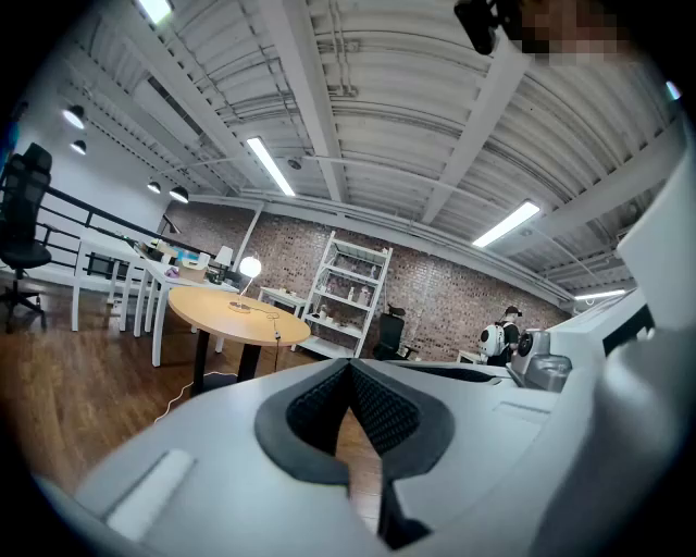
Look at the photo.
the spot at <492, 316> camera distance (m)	2.63
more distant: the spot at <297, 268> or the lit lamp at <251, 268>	spot at <297, 268>
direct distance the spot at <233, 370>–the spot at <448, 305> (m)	3.36
